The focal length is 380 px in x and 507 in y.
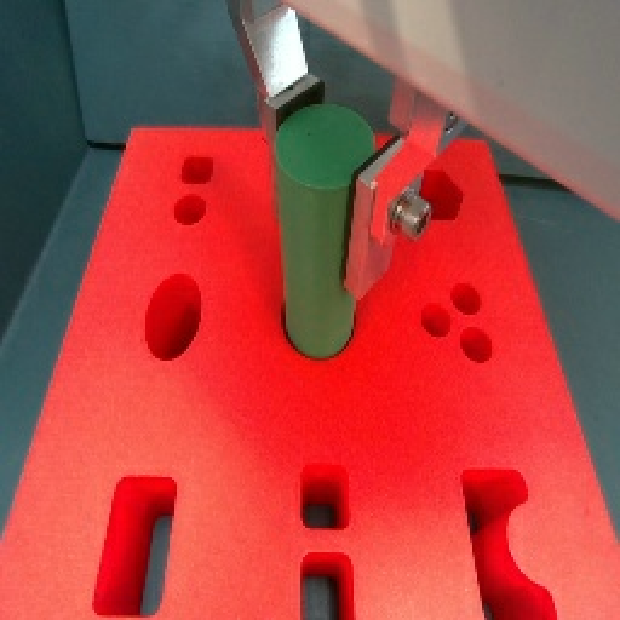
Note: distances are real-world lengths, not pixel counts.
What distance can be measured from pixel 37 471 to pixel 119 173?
131mm

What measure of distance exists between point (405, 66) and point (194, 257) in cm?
14.0

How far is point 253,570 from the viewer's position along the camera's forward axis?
5.28 inches

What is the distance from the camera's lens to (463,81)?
0.072 meters

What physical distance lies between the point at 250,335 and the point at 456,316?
9.9 cm

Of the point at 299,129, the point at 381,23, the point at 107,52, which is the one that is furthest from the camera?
the point at 107,52

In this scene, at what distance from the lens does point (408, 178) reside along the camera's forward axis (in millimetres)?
109

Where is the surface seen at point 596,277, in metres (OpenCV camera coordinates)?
(0.206, -0.019, 0.262)

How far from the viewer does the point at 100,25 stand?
0.285m

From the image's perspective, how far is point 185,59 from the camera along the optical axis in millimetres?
288

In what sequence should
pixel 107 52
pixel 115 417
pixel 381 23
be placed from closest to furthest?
pixel 381 23
pixel 115 417
pixel 107 52

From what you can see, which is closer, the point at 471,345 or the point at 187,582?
the point at 187,582

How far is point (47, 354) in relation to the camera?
22.4 centimetres

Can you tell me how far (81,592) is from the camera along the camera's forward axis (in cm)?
12.9

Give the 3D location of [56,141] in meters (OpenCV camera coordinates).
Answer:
(-0.179, -0.094, 0.273)

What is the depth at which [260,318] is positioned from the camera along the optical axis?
0.180 m

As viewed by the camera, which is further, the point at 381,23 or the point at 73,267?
the point at 73,267

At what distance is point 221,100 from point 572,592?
0.300m

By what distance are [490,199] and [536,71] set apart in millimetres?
172

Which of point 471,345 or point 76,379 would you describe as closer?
point 76,379

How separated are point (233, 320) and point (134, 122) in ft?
0.641

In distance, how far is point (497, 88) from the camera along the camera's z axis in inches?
2.72

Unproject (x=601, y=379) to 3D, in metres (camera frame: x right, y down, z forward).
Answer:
(0.181, 0.030, 0.227)
